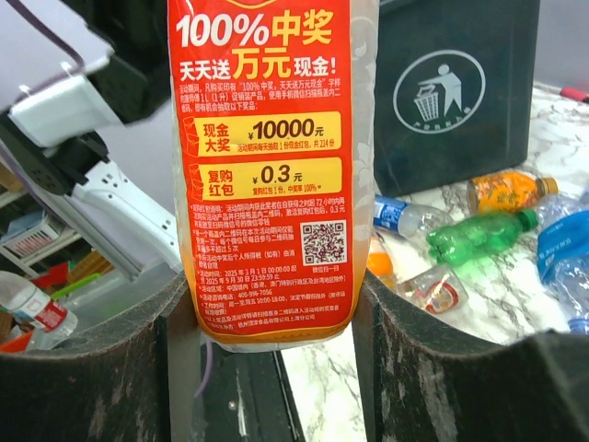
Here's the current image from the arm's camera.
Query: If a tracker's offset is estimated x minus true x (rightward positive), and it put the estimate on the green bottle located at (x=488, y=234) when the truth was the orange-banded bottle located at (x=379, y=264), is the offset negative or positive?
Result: positive
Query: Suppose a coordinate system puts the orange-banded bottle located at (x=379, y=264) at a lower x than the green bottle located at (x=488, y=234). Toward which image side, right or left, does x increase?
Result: right
